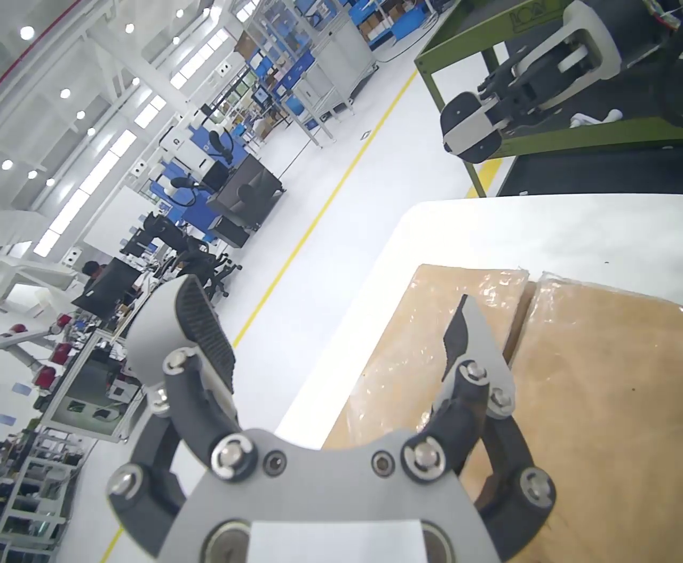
Tell me the distance from the viewpoint to the point at (570, 59). Round it.
Answer: about 15cm
What's the range from the camera to the box near (587, 383)? Round it.
Answer: about 15cm
Given 41cm, is the point at (508, 123) nearer the camera than that?
Answer: yes
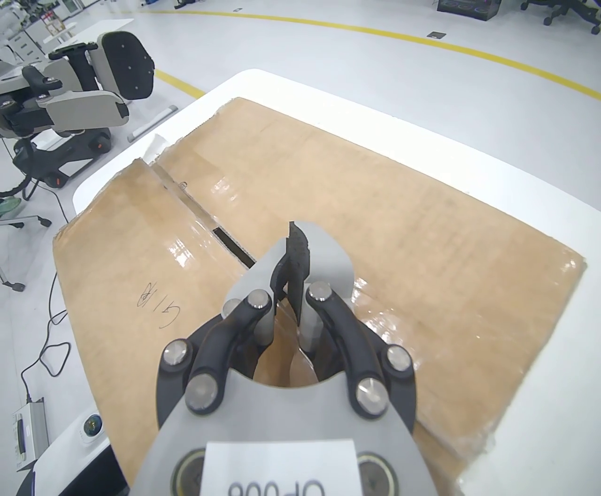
Tell me the distance from the viewpoint to the dark slit near (232, 247). Round it.
Answer: about 15cm
What's the range from the camera to the cardboard box near (423, 244)? Round it.
Answer: about 12cm
Given 400cm, is the point at (419, 64) nearer the camera than that?
Answer: yes
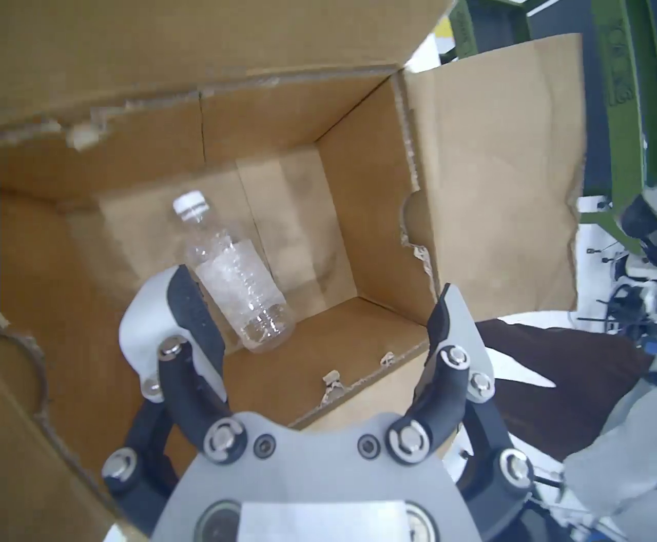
Tell me the distance from the viewpoint to the box near (358, 206). Round it.
Answer: about 29cm
What's the range from the camera to the point at (230, 209)? Round it.
Answer: about 29cm
Given 10cm, is the bottle near (233, 287) nearer the camera than that?
Answer: no
